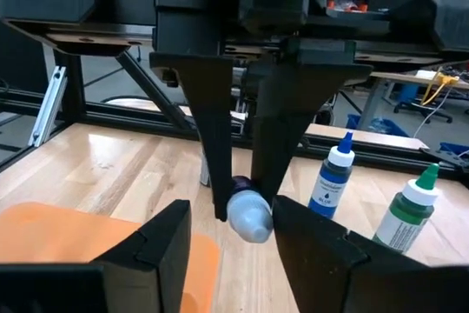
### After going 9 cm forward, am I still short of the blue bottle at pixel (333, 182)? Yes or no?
yes

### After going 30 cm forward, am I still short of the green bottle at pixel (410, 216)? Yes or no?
no

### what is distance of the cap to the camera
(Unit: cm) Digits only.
10.7

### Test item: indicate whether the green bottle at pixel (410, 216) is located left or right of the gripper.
right

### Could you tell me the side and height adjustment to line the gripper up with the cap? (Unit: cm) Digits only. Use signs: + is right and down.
0.6, 0.3

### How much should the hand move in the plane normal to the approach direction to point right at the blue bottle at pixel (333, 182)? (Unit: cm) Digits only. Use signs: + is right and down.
14.1, 8.8

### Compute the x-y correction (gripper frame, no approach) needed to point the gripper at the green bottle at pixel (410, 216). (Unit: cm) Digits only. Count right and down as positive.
19.3, 9.7

